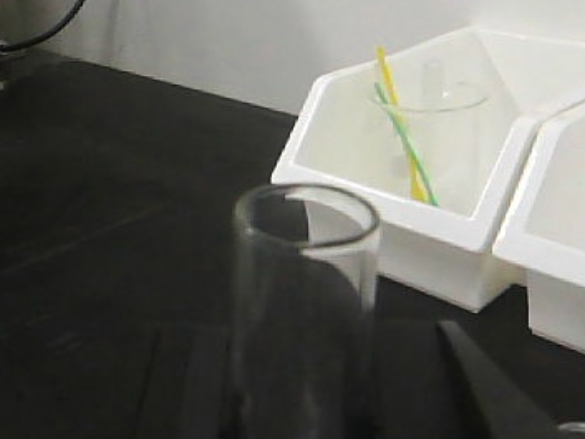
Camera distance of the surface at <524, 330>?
around 478 millimetres
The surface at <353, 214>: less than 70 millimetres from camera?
no
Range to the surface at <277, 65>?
around 844 millimetres
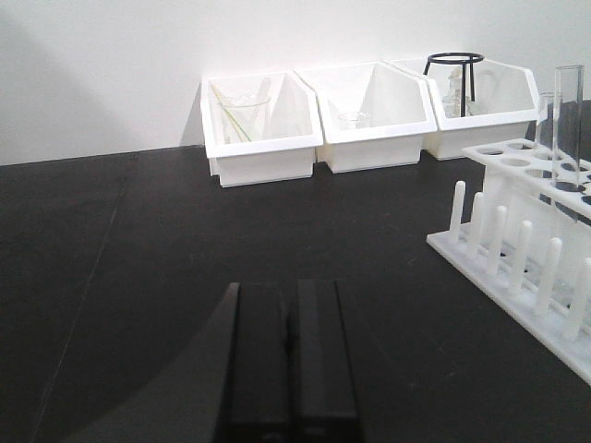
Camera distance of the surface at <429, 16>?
around 800 millimetres
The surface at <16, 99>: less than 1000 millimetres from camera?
yes
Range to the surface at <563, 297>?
around 361 millimetres
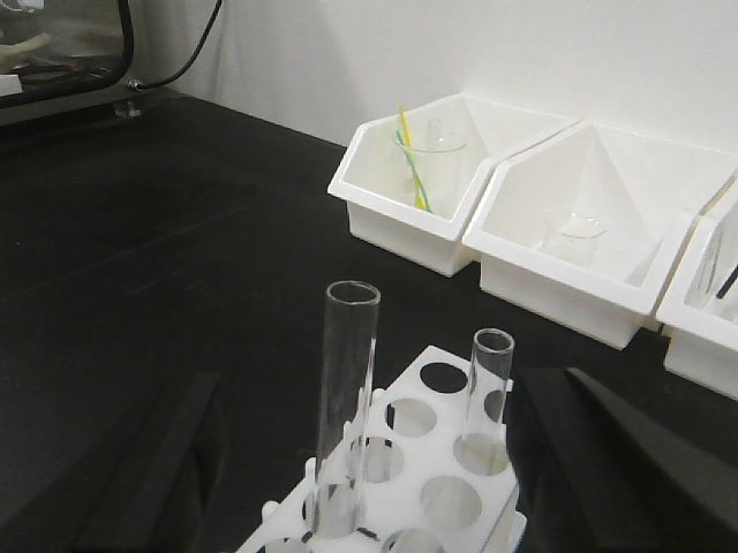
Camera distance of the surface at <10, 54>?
around 805 millimetres
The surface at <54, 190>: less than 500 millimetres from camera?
no
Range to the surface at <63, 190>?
around 742 millimetres
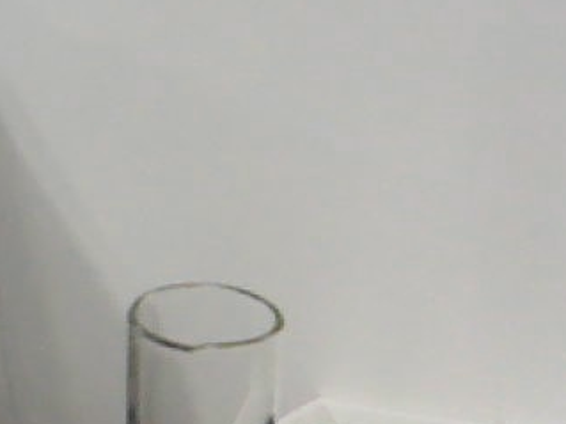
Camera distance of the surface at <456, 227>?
around 699 millimetres
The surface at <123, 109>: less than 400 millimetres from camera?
no
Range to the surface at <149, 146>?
around 863 millimetres
